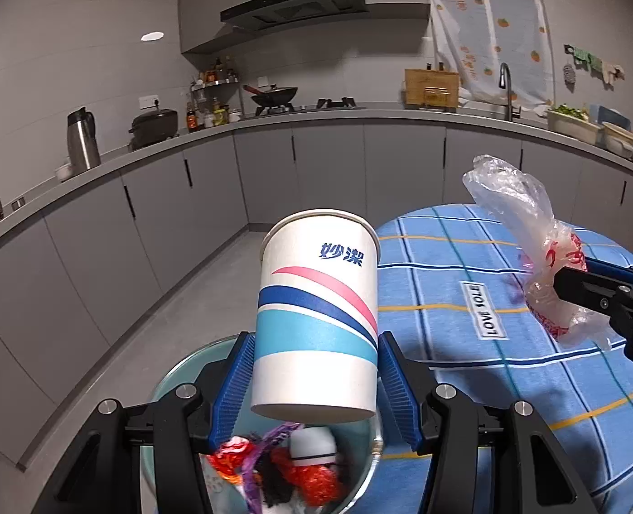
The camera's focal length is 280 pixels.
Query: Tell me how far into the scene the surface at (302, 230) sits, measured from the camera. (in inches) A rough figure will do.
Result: 5 inches
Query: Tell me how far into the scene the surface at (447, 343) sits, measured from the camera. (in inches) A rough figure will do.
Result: 9 inches
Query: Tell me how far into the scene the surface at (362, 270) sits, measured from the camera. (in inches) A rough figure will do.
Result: 5 inches
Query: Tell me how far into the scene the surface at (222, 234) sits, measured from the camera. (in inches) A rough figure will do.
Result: 66 inches
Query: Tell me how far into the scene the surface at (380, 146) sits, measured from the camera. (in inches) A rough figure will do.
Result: 54 inches
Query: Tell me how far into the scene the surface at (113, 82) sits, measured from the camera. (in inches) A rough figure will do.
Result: 45 inches
